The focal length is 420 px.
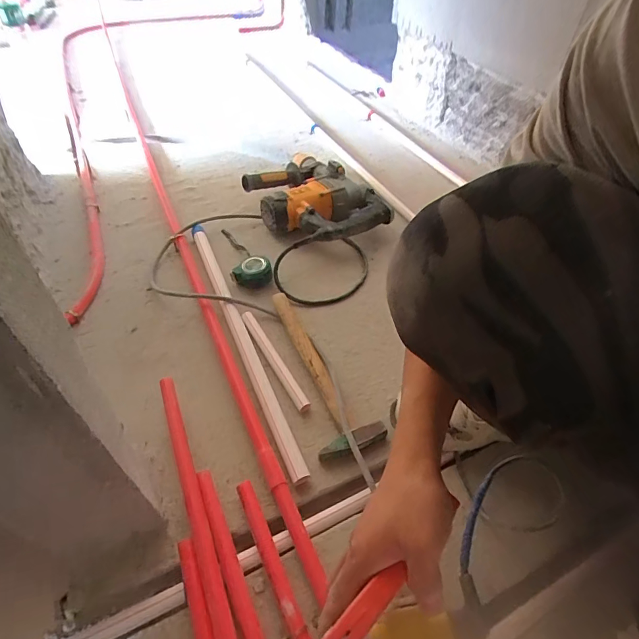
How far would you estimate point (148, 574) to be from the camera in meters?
0.480

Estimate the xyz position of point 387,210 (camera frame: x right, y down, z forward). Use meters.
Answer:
(0.142, -0.228, 0.867)

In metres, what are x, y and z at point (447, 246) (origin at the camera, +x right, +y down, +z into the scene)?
(0.065, -0.037, 0.210)

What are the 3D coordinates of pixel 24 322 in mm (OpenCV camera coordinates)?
(-193, 2, 272)

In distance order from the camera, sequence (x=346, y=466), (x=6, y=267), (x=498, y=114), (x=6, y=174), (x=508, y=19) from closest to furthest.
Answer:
1. (x=6, y=267)
2. (x=346, y=466)
3. (x=6, y=174)
4. (x=508, y=19)
5. (x=498, y=114)

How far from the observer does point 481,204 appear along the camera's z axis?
0.692 feet

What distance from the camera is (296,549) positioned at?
0.504m

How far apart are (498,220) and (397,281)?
0.063 m

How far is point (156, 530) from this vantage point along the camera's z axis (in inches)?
19.99

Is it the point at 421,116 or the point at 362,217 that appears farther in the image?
the point at 421,116

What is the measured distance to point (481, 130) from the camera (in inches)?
45.57

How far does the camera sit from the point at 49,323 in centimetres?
32.6

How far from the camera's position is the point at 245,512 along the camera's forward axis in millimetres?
508

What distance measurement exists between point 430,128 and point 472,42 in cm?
26.8

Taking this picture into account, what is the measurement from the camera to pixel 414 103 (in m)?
1.334

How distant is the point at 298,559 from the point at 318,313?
39.1 cm

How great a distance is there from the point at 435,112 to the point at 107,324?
113.1 cm

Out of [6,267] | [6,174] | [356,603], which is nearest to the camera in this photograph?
[6,267]

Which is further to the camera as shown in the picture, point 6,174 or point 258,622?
point 6,174

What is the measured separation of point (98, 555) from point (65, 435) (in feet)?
0.776

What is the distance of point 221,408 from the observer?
2.087 ft

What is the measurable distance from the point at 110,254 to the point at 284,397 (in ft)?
1.636

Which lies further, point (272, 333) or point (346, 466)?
point (272, 333)
